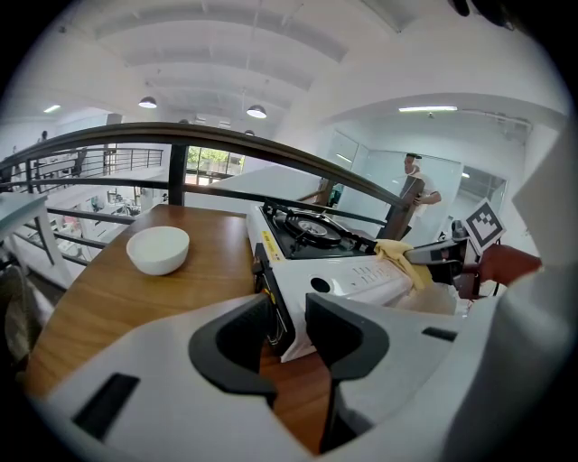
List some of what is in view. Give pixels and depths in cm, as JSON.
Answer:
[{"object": "stove", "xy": [353, 281], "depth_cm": 16.2}]

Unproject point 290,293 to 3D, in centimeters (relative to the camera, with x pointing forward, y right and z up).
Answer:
(12.1, 0.4, -6.1)

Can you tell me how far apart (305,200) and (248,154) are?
196.9cm

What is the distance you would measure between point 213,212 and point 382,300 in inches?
19.40

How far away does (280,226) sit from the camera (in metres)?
0.260

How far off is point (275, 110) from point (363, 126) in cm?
299.7

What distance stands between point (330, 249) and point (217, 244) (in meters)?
0.237

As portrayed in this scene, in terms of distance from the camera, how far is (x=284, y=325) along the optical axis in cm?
9.9

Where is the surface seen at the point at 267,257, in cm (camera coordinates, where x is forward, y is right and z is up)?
(16.6, -2.3, -3.6)

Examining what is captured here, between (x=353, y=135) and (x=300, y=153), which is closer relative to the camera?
(x=300, y=153)

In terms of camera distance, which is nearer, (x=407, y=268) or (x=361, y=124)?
(x=407, y=268)

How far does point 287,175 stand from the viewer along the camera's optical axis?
2.106m

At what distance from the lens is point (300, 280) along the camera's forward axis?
142mm

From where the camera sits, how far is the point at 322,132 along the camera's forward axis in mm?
2839

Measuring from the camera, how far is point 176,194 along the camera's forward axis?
448 mm

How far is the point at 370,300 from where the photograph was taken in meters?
0.141

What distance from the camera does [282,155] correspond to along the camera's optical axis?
50.6cm

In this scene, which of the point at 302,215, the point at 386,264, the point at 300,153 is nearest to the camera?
the point at 386,264
